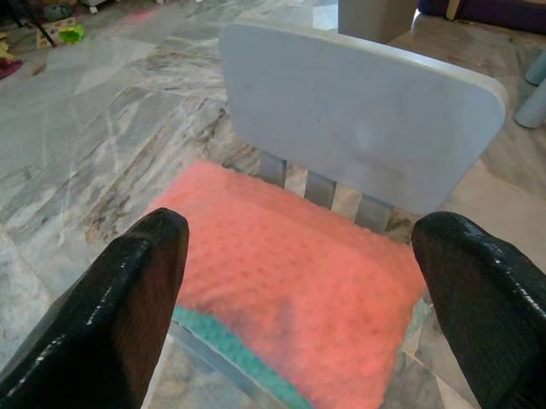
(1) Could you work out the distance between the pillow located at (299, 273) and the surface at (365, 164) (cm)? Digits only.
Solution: 17.2
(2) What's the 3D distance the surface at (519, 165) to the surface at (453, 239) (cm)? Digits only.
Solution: 123.8
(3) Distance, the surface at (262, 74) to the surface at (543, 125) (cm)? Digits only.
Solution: 116.5
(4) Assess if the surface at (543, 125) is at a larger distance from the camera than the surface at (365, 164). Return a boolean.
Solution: true
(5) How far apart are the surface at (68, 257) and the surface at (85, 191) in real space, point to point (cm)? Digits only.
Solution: 25.6
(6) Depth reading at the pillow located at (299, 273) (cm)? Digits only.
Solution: 41.6
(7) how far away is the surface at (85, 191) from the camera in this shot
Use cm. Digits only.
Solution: 119.3
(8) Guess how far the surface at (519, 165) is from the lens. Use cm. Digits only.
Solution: 107.6
